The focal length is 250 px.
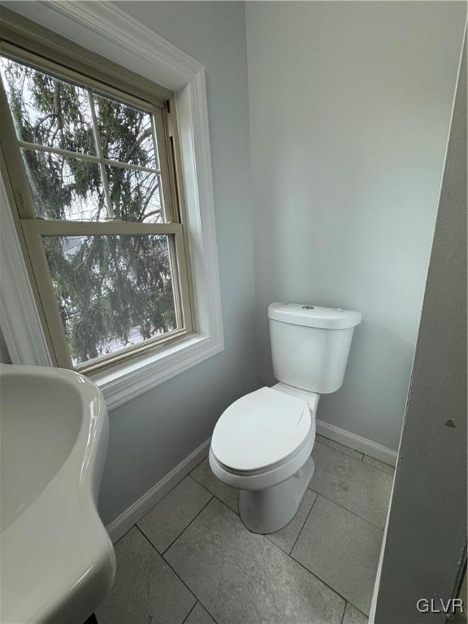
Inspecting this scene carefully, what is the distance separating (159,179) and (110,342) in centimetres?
74

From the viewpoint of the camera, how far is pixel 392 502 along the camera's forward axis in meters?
0.54

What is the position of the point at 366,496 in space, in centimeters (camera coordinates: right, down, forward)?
(61, 85, 114)

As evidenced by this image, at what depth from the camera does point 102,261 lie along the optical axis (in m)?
0.95

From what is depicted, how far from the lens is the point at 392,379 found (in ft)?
3.90

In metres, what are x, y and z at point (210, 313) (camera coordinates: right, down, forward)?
(-0.12, 0.01, 1.25)

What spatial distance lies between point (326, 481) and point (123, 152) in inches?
67.8

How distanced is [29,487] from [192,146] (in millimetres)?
1208

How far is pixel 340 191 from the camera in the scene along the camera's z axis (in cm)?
112

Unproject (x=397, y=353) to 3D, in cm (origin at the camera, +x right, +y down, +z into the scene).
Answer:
(76, 19, 115)

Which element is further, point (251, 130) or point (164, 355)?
point (251, 130)

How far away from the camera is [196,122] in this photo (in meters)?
1.04

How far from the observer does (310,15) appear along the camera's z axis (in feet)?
3.37

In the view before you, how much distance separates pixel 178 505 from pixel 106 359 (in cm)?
75

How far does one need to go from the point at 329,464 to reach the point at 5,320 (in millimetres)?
1504

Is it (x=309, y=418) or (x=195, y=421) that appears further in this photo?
(x=195, y=421)

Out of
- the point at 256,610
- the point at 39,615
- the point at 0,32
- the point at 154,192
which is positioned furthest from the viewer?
the point at 154,192

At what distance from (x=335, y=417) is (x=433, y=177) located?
3.99ft

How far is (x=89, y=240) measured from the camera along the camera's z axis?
0.91 meters

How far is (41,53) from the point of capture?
75 centimetres

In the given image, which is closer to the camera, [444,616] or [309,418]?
[444,616]

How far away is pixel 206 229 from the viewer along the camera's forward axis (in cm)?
116

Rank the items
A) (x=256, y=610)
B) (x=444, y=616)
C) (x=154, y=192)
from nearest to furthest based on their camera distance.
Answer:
(x=444, y=616), (x=256, y=610), (x=154, y=192)
